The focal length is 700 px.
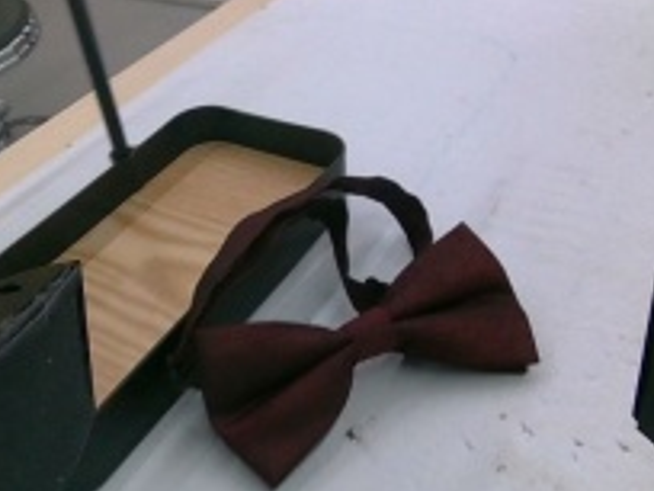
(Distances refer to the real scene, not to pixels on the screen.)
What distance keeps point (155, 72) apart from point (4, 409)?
46.0cm

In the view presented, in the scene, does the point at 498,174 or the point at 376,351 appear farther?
the point at 498,174

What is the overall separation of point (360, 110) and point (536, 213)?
128 millimetres

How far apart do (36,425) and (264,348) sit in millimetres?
160

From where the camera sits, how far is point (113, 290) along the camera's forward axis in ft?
0.97

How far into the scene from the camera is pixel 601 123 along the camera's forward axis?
1.220 feet

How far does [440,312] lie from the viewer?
9.96 inches

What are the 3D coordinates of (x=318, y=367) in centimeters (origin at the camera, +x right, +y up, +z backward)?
(-0.3, -4.2, -23.6)

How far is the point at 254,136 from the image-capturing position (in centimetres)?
35.8

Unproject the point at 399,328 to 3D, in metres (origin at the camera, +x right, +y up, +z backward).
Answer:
(0.025, -0.029, -0.244)

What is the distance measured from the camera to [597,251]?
29.9 centimetres

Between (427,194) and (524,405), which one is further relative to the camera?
(427,194)

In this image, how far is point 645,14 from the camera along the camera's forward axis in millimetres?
461

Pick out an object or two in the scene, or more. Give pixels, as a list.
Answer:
- dark maroon bow tie (363, 341)

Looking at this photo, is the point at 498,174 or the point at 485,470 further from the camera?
the point at 498,174

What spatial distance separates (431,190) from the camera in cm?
34.1

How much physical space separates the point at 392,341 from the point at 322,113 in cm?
19.7

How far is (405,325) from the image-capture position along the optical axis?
245 millimetres
